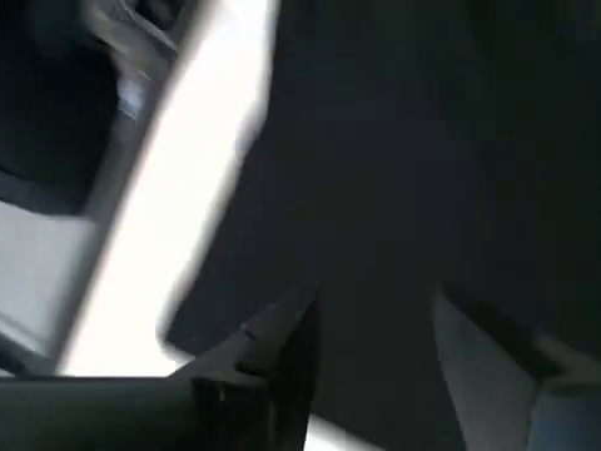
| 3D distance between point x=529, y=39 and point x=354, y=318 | 17.2 cm |
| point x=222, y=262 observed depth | 24.5 cm |
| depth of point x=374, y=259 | 22.0 cm |
